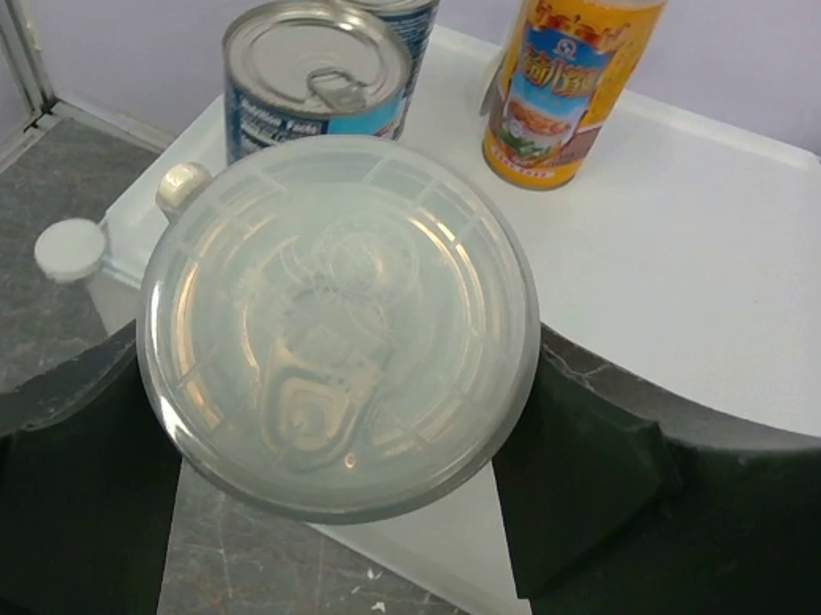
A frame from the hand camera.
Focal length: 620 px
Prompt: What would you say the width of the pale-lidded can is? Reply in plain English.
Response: To grasp the pale-lidded can, the gripper must open about 7 cm.

